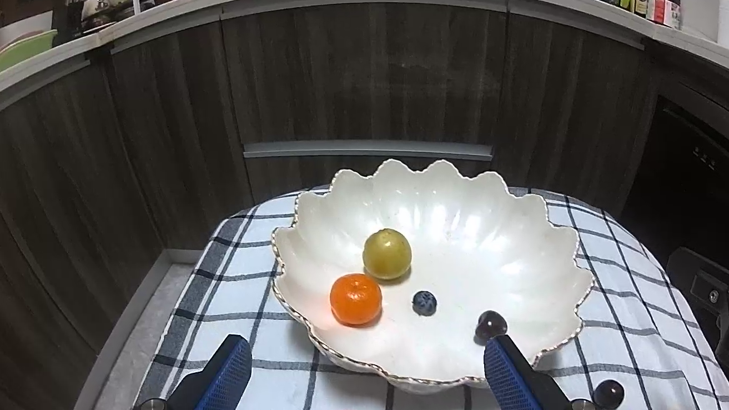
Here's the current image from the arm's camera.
- After exchanging the two side halves of this picture, would the right half contain the part of the scalloped white bowl seen at (487, 246)?
= no
- Which has less clearance from the photo's bottom edge, the dark cherry seen at (610, 392) or the dark berry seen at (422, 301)?
= the dark cherry
- Consider two statements: the dark cherry seen at (610, 392) is to the right of the dark berry, and the dark cherry seen at (610, 392) is to the left of the dark berry. Which statement fails, the first claim or the second claim?
= the second claim
- Is a leftward sweep from the image centre the one that risks meeting the scalloped white bowl seen at (487, 246)?
= no
- Dragging a cursor across the photo from the right edge to the left edge, which would it pass first, the dark cherry seen at (610, 392) or the yellow-green fruit seen at (388, 251)?
= the dark cherry
- Suppose the image is a map with north at the bottom. Is the dark cherry seen at (610, 392) north of the dark berry?
= yes
